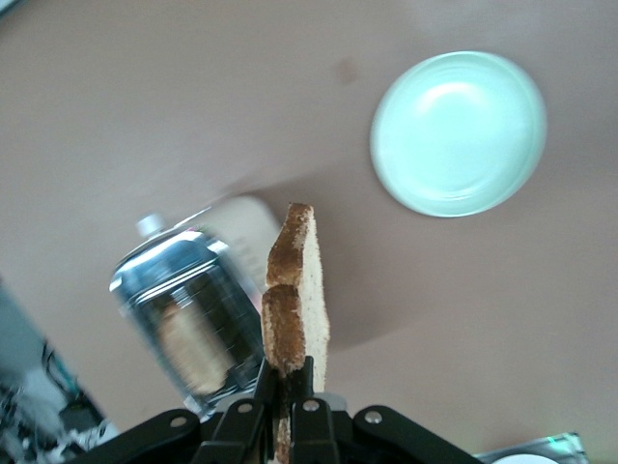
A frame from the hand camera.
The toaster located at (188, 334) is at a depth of 39.2 centimetres.
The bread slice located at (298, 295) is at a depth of 15.7 centimetres.
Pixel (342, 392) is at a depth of 62.7 centimetres.
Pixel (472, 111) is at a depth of 46.5 centimetres.
